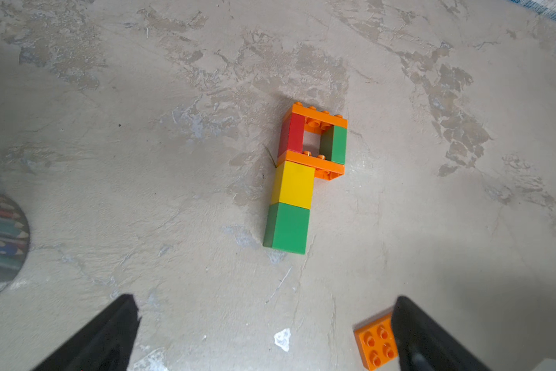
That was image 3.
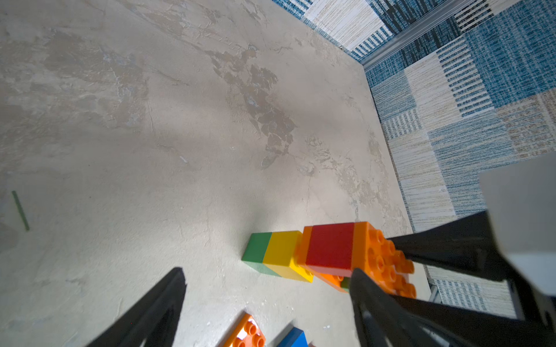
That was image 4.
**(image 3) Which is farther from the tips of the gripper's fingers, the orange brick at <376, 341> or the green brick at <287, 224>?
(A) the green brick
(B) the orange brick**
B

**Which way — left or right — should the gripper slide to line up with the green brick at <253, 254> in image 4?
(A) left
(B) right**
A

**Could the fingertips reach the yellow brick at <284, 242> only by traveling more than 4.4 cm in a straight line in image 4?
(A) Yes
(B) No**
A

